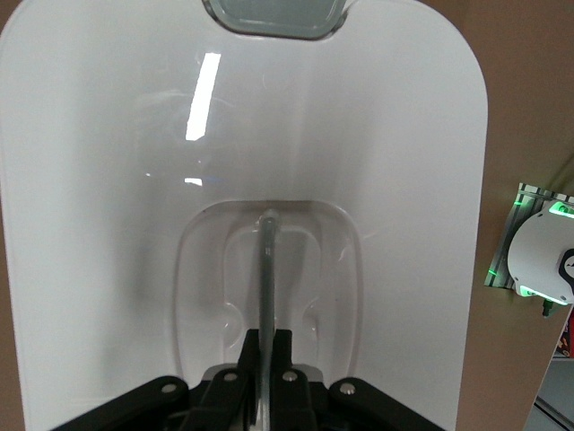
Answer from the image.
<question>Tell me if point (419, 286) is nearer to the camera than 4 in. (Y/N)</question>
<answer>N</answer>
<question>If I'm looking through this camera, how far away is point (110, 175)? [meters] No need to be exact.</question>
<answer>0.17</answer>
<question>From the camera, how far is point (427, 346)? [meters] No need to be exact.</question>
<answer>0.21</answer>
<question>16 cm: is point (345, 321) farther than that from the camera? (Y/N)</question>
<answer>Y</answer>
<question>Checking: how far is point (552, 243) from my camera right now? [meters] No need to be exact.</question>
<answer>0.57</answer>
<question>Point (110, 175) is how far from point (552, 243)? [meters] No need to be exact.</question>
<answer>0.66</answer>
